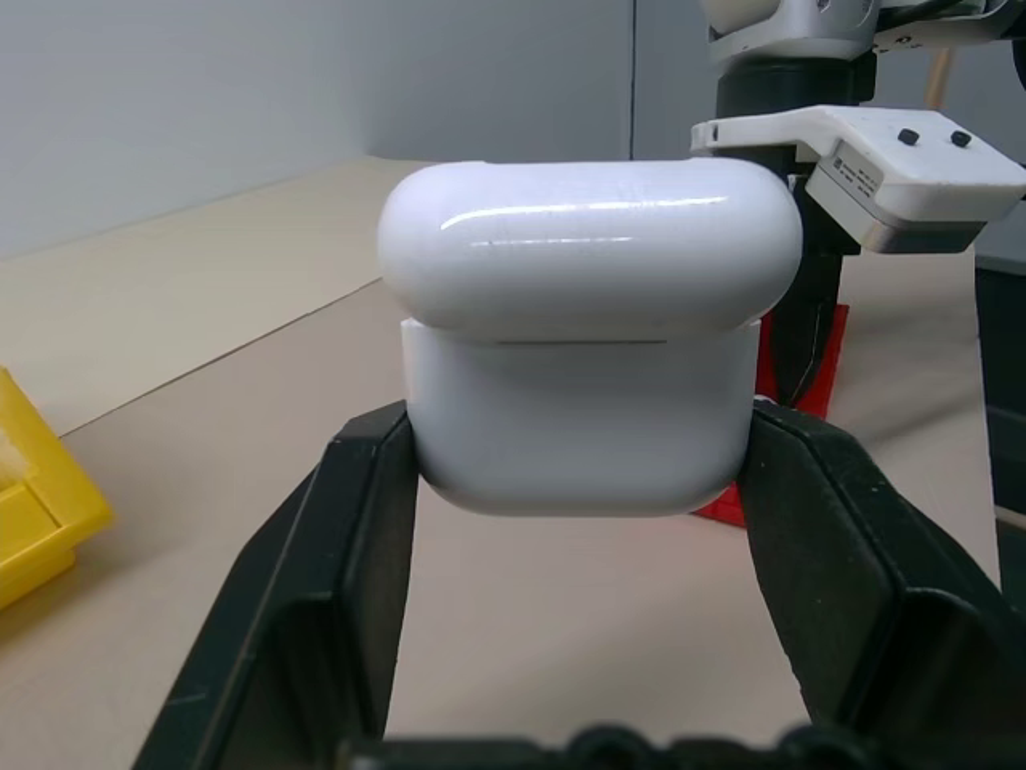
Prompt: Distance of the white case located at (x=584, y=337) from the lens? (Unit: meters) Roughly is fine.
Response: 0.08 m or so.

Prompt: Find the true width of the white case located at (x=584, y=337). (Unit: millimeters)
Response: About 47 mm, judging by the image.

